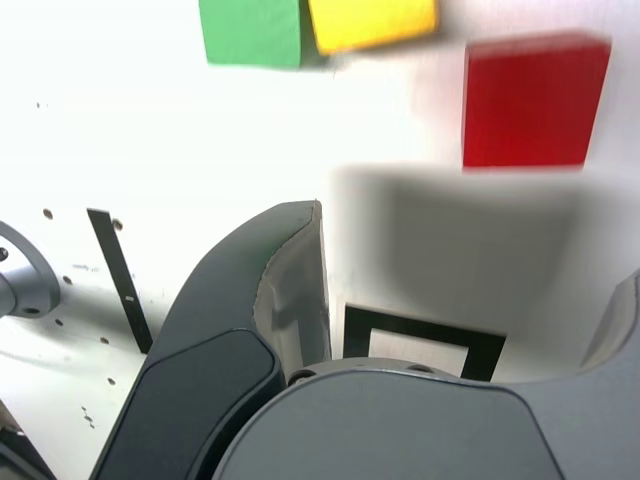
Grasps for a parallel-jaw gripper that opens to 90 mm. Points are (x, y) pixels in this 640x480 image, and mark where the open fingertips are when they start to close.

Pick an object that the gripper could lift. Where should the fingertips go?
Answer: [[435, 99], [611, 87]]

